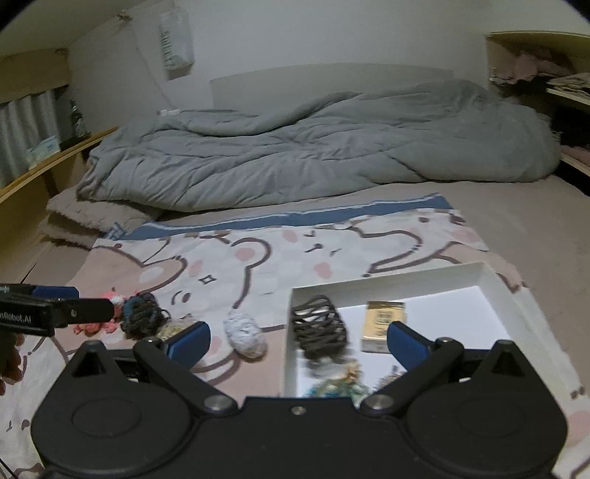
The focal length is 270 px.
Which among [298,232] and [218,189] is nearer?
[298,232]

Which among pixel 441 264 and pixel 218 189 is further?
pixel 218 189

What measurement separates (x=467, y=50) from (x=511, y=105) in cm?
43.1

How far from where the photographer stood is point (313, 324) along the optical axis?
33.5 cm

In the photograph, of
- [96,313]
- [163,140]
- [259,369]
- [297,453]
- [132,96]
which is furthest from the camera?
[132,96]

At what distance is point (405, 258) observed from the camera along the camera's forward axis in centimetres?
47.4

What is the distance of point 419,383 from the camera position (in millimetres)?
62

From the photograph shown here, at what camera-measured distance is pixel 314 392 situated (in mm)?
271

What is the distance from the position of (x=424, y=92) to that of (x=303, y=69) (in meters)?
0.53

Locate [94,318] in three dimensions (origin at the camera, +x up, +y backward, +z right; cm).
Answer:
(-4.9, -16.4, -16.0)

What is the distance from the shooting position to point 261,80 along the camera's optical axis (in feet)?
3.37

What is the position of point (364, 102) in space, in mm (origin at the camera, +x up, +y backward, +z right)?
(596, -924, 243)

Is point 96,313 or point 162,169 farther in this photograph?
point 162,169

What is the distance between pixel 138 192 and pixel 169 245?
0.26 meters

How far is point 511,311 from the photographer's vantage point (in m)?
0.30

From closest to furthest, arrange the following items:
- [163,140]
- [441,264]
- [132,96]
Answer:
[441,264]
[163,140]
[132,96]

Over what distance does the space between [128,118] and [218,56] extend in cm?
56.5

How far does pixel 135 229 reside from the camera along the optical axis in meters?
0.66

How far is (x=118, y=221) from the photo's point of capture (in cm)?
69.2

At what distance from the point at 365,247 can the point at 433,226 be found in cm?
16.2

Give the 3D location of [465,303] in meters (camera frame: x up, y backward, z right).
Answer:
(-0.073, -0.366, 0.253)

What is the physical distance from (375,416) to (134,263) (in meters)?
0.68

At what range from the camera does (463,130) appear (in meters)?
0.78
